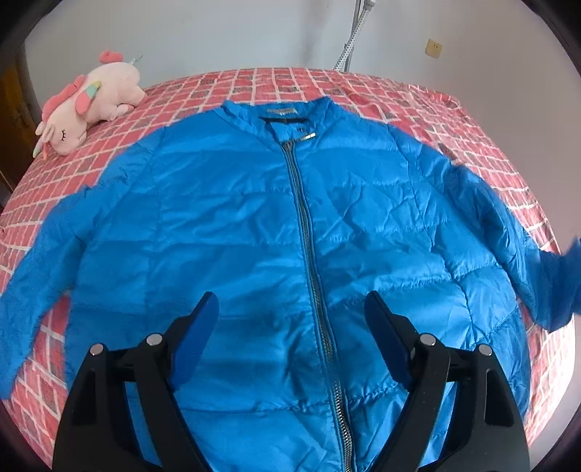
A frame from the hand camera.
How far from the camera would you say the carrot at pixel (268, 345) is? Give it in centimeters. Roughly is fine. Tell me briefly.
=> This photo doesn't show any carrot.
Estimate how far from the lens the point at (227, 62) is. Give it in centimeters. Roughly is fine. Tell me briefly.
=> The point at (227, 62) has a depth from the camera of 75 cm.
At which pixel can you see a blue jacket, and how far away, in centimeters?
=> (254, 232), 18 cm
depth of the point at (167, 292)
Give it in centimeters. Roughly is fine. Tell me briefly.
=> Relative to the camera, the point at (167, 292) sits at a depth of 14 cm.
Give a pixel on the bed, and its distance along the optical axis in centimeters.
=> (472, 145), 36 cm
